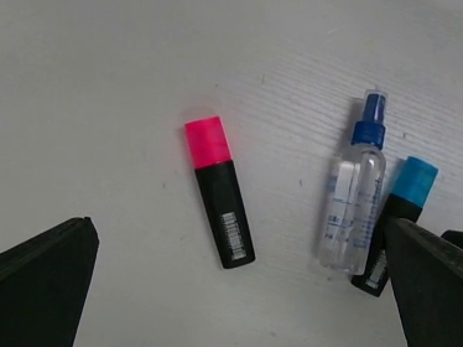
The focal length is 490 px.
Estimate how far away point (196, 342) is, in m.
0.339
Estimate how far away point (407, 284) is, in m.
0.131
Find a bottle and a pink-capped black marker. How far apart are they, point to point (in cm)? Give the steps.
Bottle: pixel (358, 175), depth ≈ 34.3 cm
Pink-capped black marker: pixel (214, 171), depth ≈ 33.1 cm
Difference in the image plane ≈ 10.0 cm
Depth difference = 34.3 − 33.1 = 1.2 cm
Straight-line distance = √(difference in the image plane² + depth difference²) = √(10.0² + 1.2²) = 10.1 cm
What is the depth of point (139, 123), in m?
0.340
